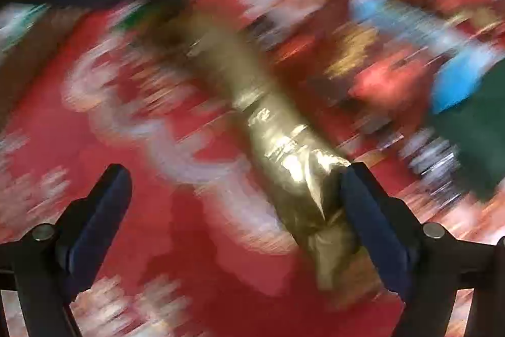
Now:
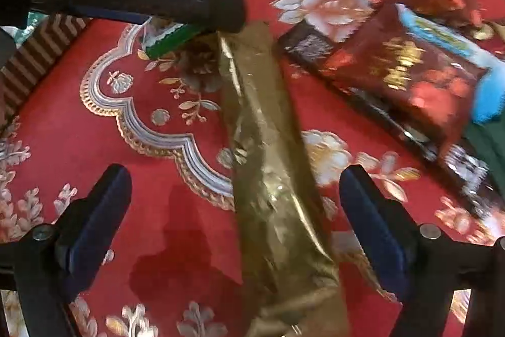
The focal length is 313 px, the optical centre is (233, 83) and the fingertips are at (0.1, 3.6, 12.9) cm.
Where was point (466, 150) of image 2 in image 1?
[428, 140]
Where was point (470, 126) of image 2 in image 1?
[430, 114]
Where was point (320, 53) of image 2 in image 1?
[276, 42]
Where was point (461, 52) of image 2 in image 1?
[423, 38]
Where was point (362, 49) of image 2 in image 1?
[313, 37]
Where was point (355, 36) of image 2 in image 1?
[309, 25]
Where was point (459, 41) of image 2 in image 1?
[425, 27]
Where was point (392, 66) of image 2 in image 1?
[341, 53]
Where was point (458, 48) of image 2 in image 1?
[421, 34]
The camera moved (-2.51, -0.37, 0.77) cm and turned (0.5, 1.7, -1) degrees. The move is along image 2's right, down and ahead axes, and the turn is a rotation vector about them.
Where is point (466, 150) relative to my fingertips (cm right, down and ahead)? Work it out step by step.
Match in image 1: (428, 140)
Lens distortion: too large to triangulate
Estimated depth ≈ 11.4 cm
Right of the camera ≈ 10.9 cm
Down from the camera ≈ 3.1 cm
Offset = (right, down, depth) − fingertips = (10.9, 3.1, 11.4) − (0.1, 3.6, 12.9) = (10.8, -0.5, -1.5) cm
Between the fingers? no
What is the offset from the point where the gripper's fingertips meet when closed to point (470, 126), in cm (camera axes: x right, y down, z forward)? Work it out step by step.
Match in image 1: (430, 114)
Lens distortion: too large to triangulate
Estimated depth ≈ 11.9 cm
Right of the camera ≈ 11.6 cm
Down from the camera ≈ 2.1 cm
Offset = (right, down, depth) − fingertips = (11.6, 2.1, 11.9) − (0.1, 3.6, 12.9) = (11.5, -1.5, -1.0) cm
Between the fingers? no
